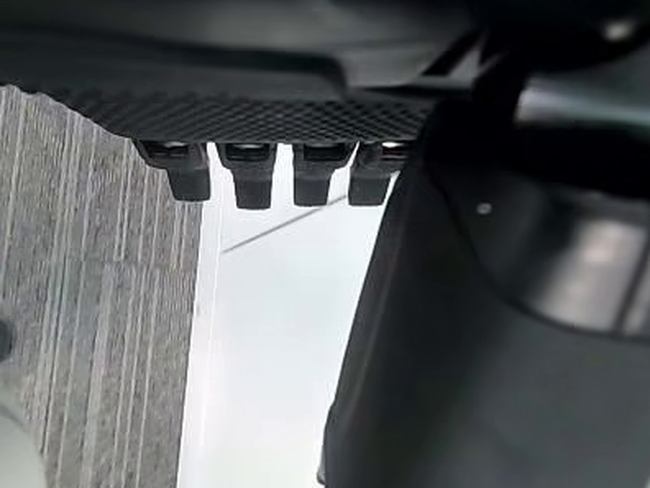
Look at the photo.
### I need the actual distance from the point at 365,370 to the point at 537,101, not the on-screen one. (in centimetres) Format: JSON
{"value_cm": 3.6}

### What's the spatial distance between the point at 122,165 and the point at 58,224, in centimetres? Format: JSON
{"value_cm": 10.7}

### How much larger is the depth of the point at 58,224 than that of the point at 365,370, in centimetres? Format: JSON
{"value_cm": 50.3}

### Is the point at 122,165 less than 100 cm from the camera? Format: JSON
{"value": true}

### Which has the larger depth value, the point at 568,9 or the point at 0,235? Format: JSON
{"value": "point at 0,235"}

### Guess how far the point at 537,101 is from the lens. (in centimetres) Format: JSON
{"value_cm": 5.2}

### How far off is the point at 164,309 from whoever took this picture, in centimetres? Format: JSON
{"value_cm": 61.6}

